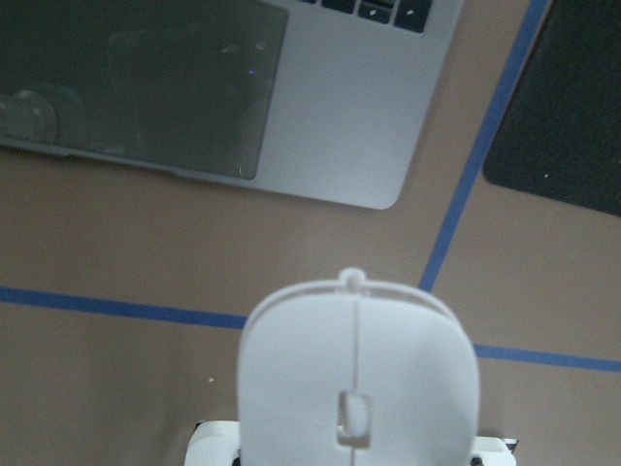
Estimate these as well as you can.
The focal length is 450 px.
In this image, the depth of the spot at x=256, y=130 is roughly 23.2 centimeters.
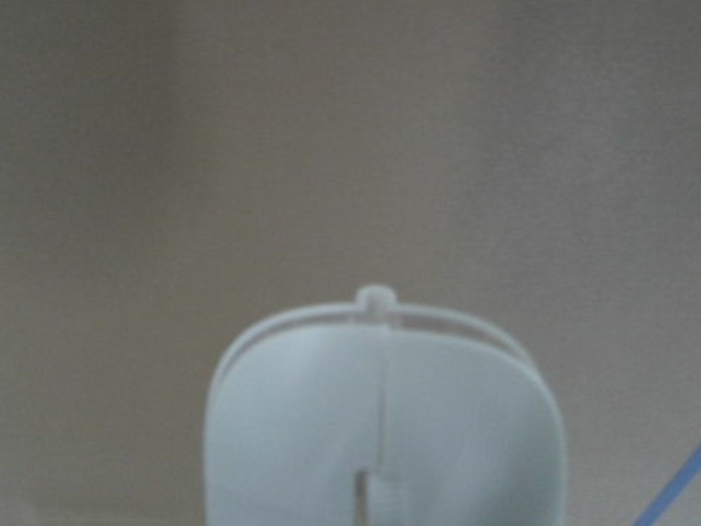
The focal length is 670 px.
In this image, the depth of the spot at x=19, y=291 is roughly 21.5 centimeters.
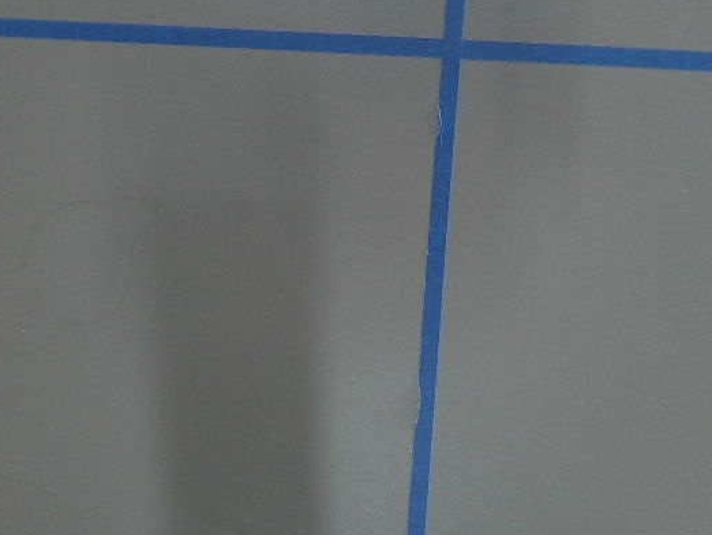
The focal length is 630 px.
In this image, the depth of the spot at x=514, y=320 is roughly 34.4 centimeters.
